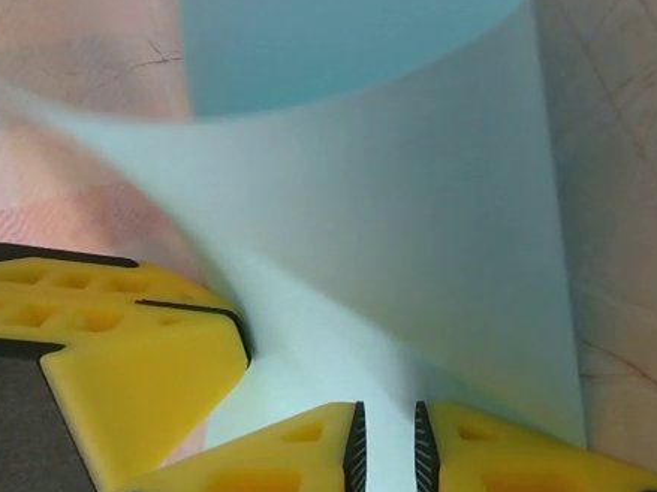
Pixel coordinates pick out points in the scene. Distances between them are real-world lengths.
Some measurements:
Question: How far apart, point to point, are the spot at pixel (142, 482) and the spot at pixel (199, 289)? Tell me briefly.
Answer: About 7.9 cm, straight-line.

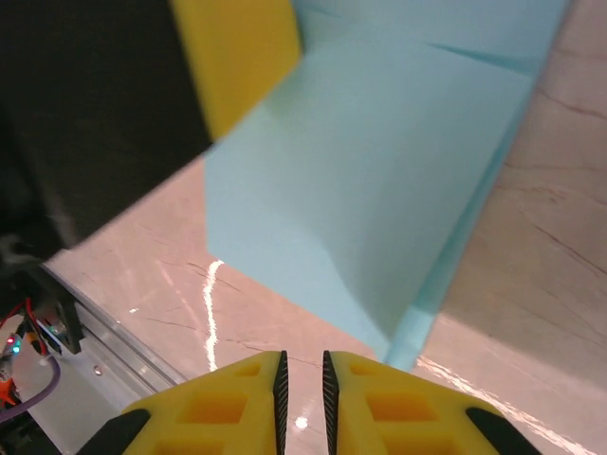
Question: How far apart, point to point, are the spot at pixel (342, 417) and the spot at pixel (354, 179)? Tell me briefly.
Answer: About 6.1 cm, straight-line.

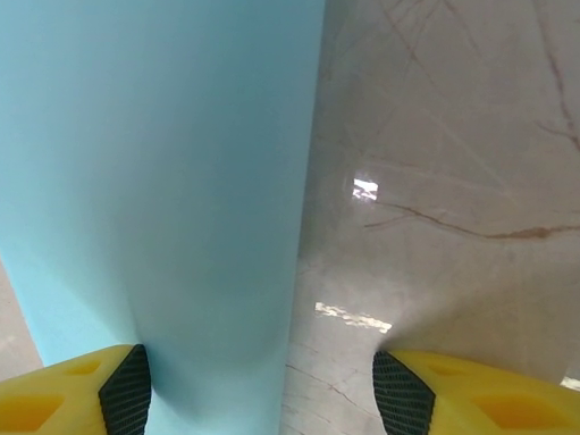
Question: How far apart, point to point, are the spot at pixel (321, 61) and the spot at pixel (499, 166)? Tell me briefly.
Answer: About 2.9 cm, straight-line.

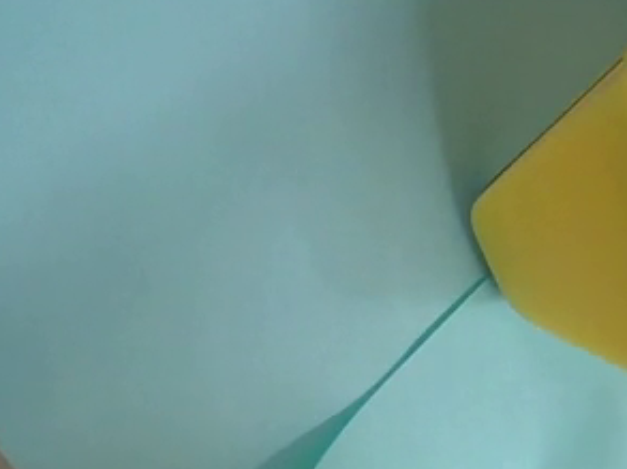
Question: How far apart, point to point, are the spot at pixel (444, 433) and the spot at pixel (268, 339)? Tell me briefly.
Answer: About 2.5 cm, straight-line.

